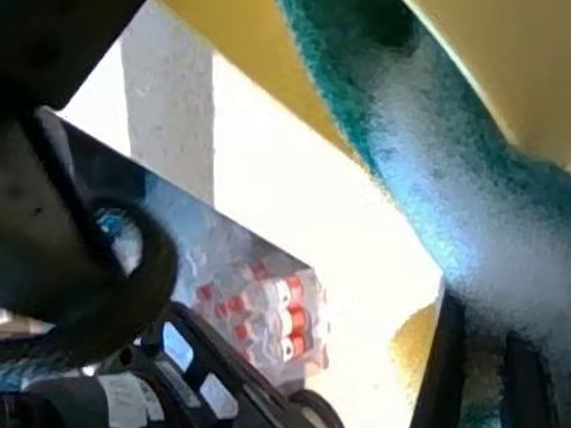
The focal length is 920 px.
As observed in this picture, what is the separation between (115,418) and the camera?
0.530m

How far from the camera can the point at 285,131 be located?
0.412 meters

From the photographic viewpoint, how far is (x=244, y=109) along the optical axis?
1.418 ft

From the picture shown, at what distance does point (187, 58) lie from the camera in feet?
1.517

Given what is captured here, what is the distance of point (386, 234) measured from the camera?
1.232 feet

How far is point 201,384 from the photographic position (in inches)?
22.58

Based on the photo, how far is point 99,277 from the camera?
193mm

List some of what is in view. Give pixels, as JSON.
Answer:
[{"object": "yellow-and-green sponge", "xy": [381, 68]}]
